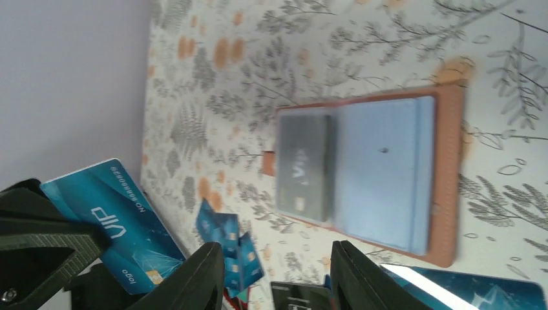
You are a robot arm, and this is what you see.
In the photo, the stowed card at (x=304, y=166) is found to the right of the gripper.
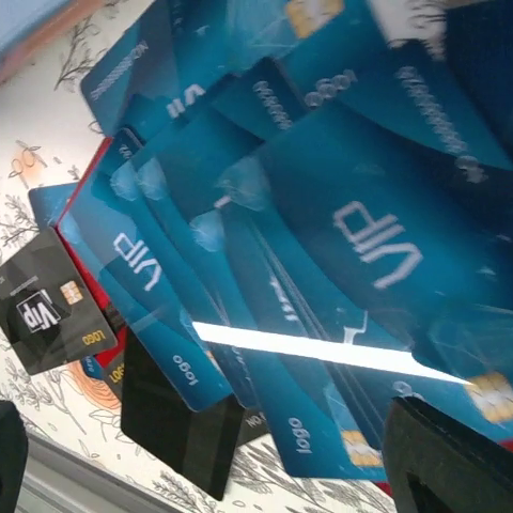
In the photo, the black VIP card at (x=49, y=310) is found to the left of the gripper.
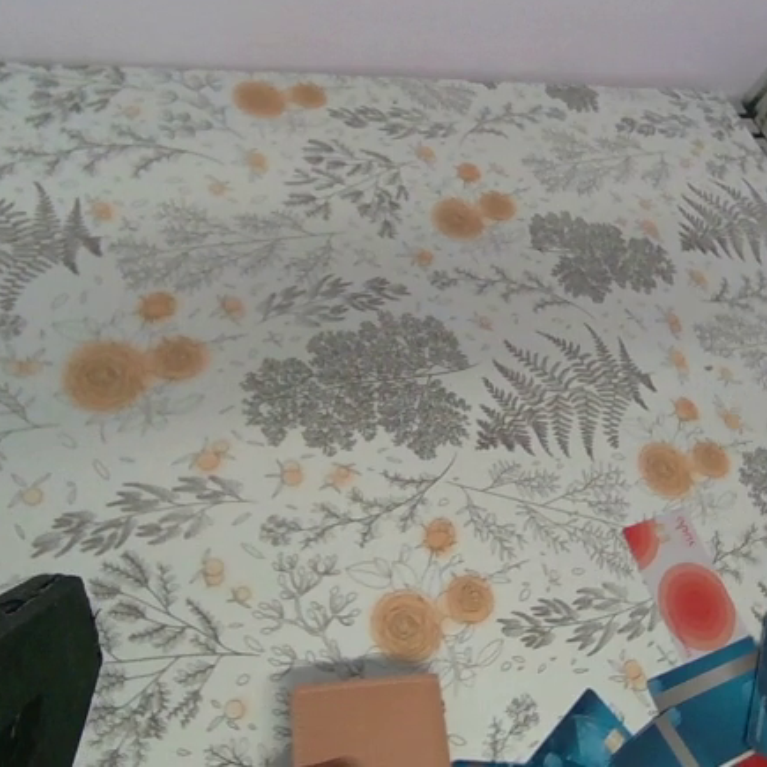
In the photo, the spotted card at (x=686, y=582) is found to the right of the gripper.
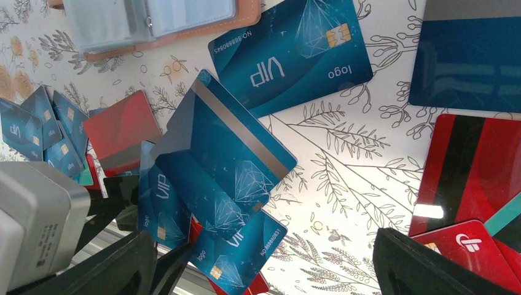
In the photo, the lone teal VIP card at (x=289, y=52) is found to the right of the gripper.
